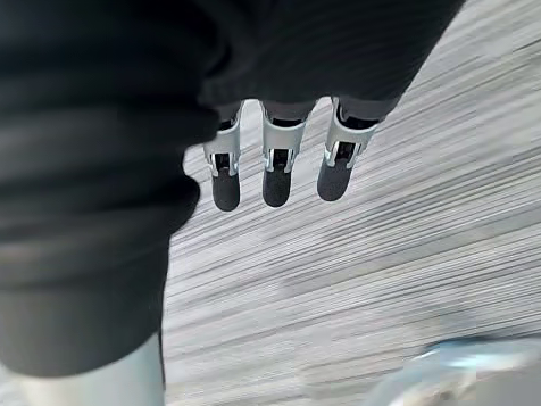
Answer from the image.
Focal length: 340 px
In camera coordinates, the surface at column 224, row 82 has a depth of 7.1 centimeters.
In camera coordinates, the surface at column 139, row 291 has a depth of 5.9 centimeters.
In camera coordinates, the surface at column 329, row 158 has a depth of 16.8 centimeters.
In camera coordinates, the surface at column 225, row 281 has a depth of 67.7 centimeters.
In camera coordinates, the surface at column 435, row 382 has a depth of 50.8 centimeters.
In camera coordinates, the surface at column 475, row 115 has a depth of 53.5 centimeters.
